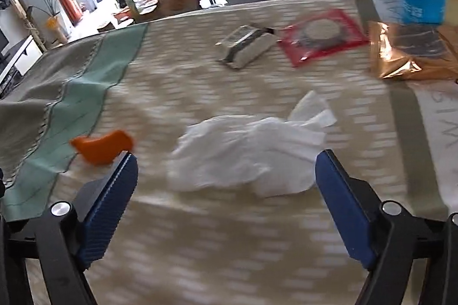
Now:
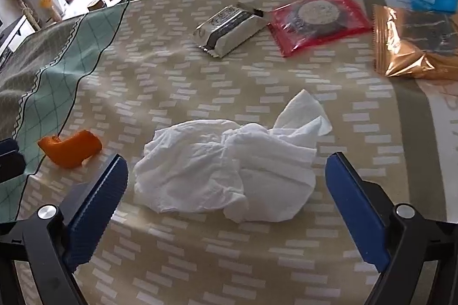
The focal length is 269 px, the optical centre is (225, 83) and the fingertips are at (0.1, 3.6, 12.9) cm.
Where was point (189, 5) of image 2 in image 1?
[207, 24]
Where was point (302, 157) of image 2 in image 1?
[315, 140]
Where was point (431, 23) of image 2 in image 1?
[419, 34]
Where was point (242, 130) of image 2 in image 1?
[264, 121]
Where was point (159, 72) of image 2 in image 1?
[185, 81]
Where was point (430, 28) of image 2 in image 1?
[418, 38]
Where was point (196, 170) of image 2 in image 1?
[228, 152]
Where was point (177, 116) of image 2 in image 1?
[204, 116]
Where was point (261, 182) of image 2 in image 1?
[282, 161]
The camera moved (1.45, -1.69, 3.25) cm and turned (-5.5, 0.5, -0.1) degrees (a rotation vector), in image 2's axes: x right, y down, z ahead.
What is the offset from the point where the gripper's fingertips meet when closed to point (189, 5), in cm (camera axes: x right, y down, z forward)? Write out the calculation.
In image 1: (207, 24)
Lens distortion: too large to triangulate
Depth ~ 27.9 cm
Right of the camera ~ -3.8 cm
Down from the camera ~ -8.4 cm
From the fingertips = (right, down, depth) - fingertips = (-3.8, -8.4, 27.9) - (0.1, 3.6, 12.9) = (-3.9, -12.0, 15.0) cm
Would closing now pinch that exact spot? no
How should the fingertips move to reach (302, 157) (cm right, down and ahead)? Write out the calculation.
In image 1: (315, 140)
Lens distortion: small
With the camera's turn undone = (315, 140) rotated by (5.5, -0.5, 0.1) degrees = (311, 114)
Parallax in y = 114 - 157 = -43 px
Pixels from centre = 114 - 83 = 31 px
Depth = (focal length * move down - pixels from centre * move ahead) / parallax = (269 * (-1.69) - 31 * 3.25) / (-43) = (-454.61 - 100.75) / (-43) = -555.36 / (-43) = 12.9 cm
Right of the camera ~ 3.9 cm
Down from the camera ~ 3.8 cm
From the fingertips = (right, down, depth) - fingertips = (3.9, 3.8, 12.9) - (0.1, 3.6, 12.9) = (3.8, 0.2, 0.0) cm
Would closing now pinch that exact spot? maybe
